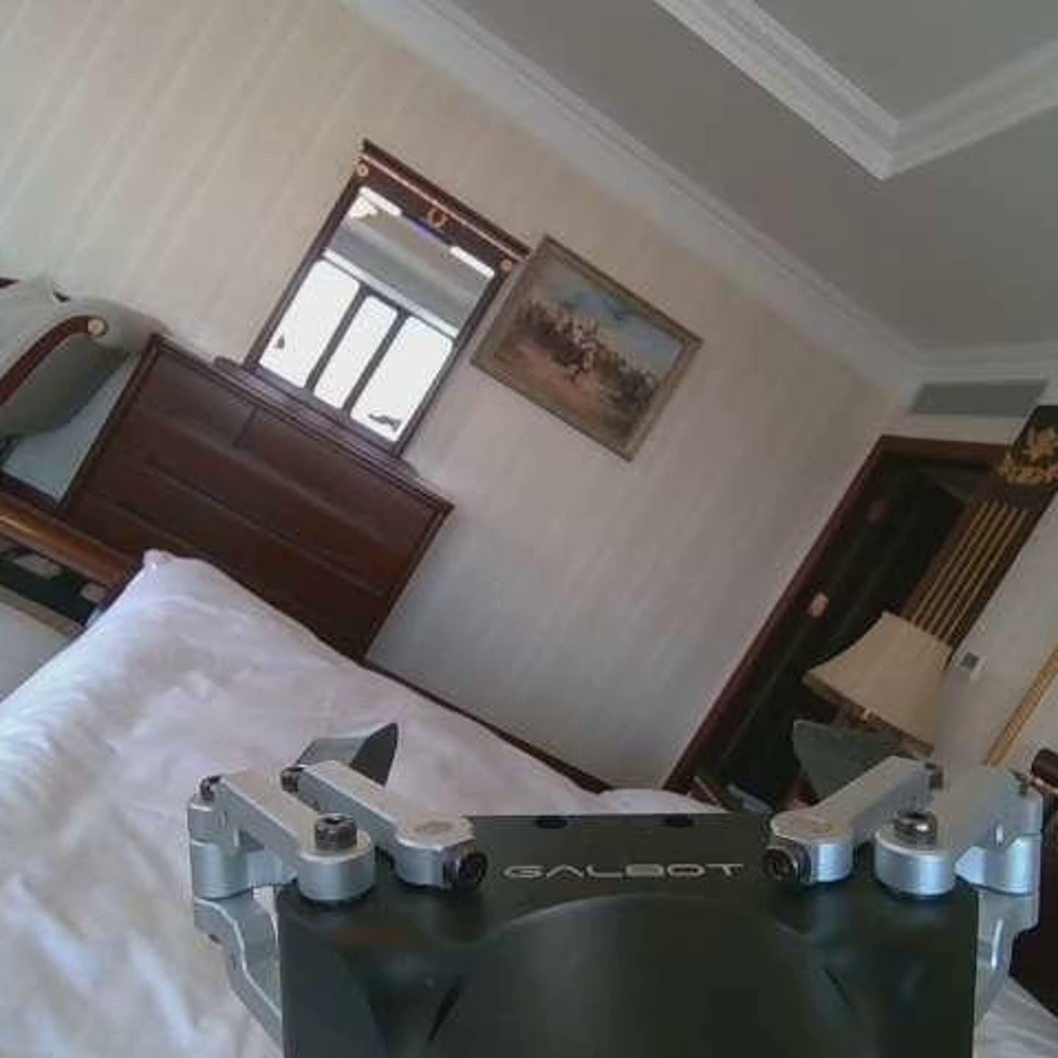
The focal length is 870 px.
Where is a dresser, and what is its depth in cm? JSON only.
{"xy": [250, 497], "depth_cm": 295.3}
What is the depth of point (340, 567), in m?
3.064
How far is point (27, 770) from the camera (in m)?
0.809
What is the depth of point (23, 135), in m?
3.010
